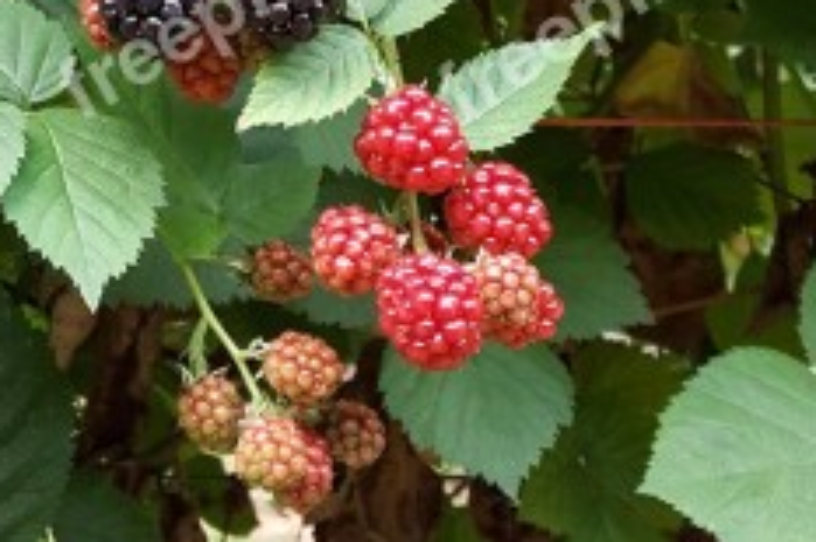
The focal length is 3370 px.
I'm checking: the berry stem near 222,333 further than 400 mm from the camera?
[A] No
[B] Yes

B

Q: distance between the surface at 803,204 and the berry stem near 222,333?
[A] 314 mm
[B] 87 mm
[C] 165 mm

A

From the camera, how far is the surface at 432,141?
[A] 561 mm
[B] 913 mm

A

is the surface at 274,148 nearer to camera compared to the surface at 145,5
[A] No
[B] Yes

A

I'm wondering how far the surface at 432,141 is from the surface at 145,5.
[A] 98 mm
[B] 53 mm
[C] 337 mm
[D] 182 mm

B

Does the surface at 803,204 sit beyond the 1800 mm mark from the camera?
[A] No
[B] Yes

A

